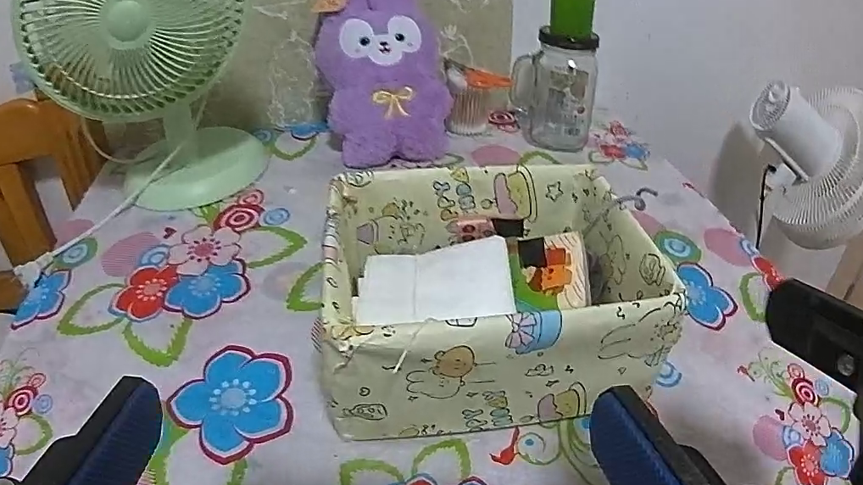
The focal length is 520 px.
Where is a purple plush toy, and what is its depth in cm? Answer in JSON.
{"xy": [377, 59], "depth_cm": 53.7}
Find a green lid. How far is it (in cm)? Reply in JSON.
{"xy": [570, 9], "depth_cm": 50.5}
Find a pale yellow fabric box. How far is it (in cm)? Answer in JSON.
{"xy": [509, 369], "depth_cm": 24.9}
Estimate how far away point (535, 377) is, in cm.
25.8
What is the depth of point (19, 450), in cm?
27.4
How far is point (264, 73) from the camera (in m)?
0.635
